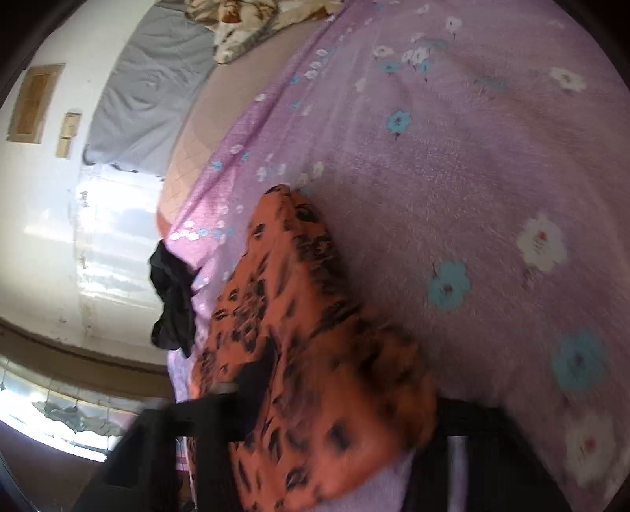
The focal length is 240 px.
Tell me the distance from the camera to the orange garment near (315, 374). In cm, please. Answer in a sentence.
Its depth is about 9.2cm.
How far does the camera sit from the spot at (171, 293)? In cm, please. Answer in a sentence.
The depth is 61.5cm.
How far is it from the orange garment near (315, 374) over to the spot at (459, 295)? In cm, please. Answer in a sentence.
I'd say 7.2cm.
